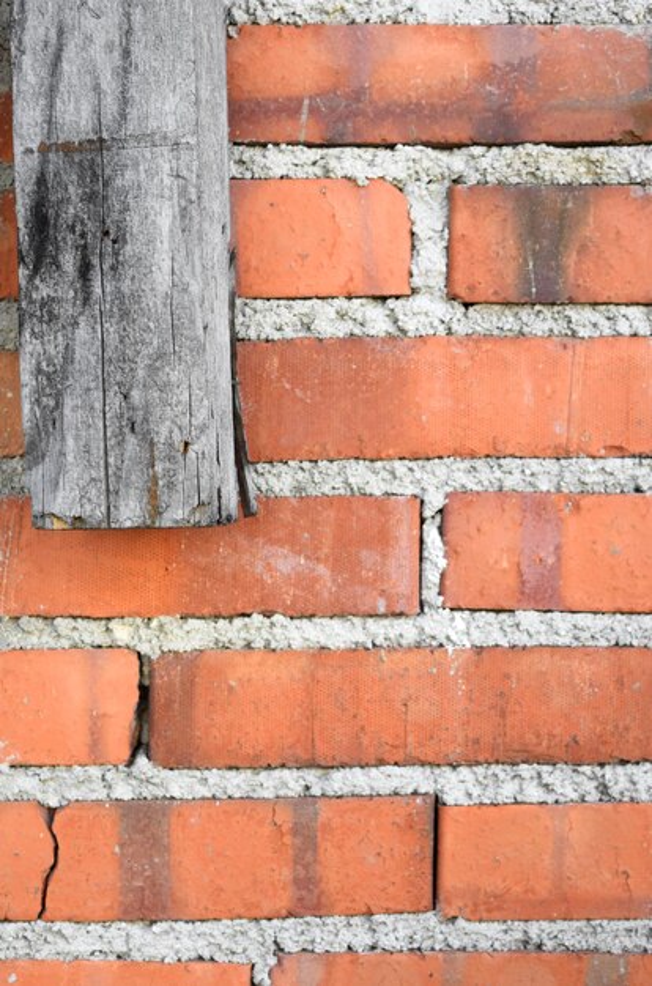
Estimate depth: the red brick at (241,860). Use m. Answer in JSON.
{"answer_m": 0.775}

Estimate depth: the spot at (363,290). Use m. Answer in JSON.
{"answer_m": 0.763}

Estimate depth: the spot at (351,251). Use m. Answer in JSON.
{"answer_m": 0.761}

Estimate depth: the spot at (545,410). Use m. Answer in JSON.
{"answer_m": 0.767}

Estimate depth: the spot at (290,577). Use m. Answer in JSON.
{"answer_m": 0.771}

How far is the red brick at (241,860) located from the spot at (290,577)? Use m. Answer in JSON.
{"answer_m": 0.157}

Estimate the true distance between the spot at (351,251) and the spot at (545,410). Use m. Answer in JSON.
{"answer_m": 0.135}

